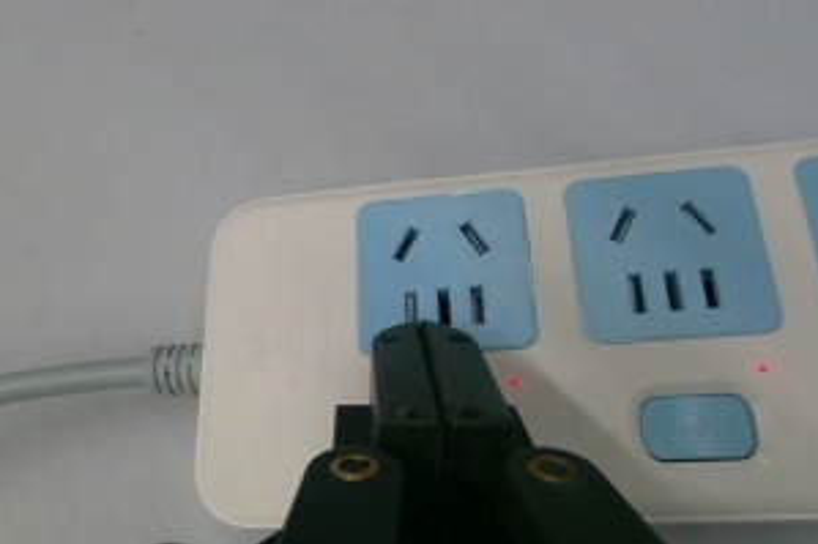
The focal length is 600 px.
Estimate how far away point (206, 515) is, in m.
0.140
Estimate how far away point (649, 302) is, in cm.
10.8
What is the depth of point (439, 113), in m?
0.162
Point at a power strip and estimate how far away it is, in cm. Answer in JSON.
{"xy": [726, 367], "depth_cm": 10.2}
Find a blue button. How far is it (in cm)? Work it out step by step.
Pixel: (698, 430)
Edge pixels: (641, 427), (753, 427)
Apparent span = 753 - 641 = 112 px
Real span ≈ 1.8 cm
Distance = focal length * real span / apparent span = 600 * 1.8 / 112 = 9.6 cm
